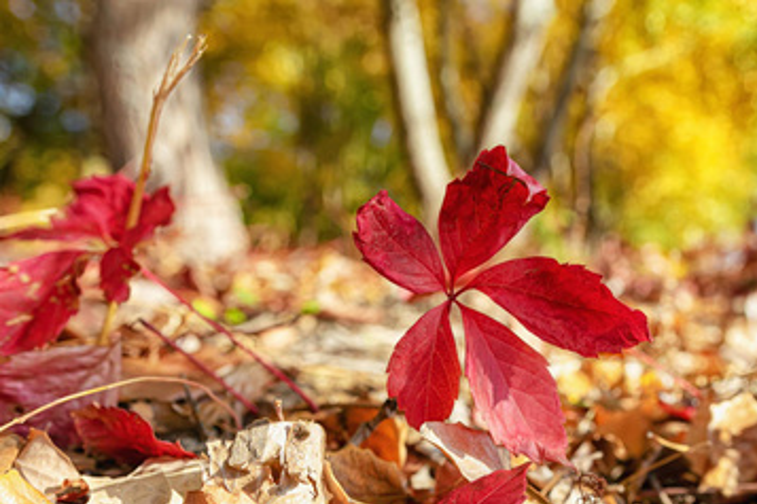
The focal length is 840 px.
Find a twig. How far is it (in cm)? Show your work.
Location: (147, 149)
Endpoints: (100, 344), (187, 37)
Span in pixels = sqrt((187 - 100)**2 + (344 - 37)**2) = 319 px
True span ~ 12.8 cm
Depth = focal length * true span / span in pixels = 840 * 12.8 / 319 = 33.7 cm
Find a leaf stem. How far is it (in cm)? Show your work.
Location: (236, 342)
Endpoints: (143, 267), (317, 405)
Span in pixels = sqrt((317 - 143)**2 + (405 - 267)**2) = 222 px
True span ~ 9.9 cm
Depth = focal length * true span / span in pixels = 840 * 9.9 / 222 = 37.5 cm
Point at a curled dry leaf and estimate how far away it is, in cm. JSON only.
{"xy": [280, 477], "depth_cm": 30.1}
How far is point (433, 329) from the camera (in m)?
0.292
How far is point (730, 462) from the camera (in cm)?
42.7
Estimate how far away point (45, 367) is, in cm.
36.7
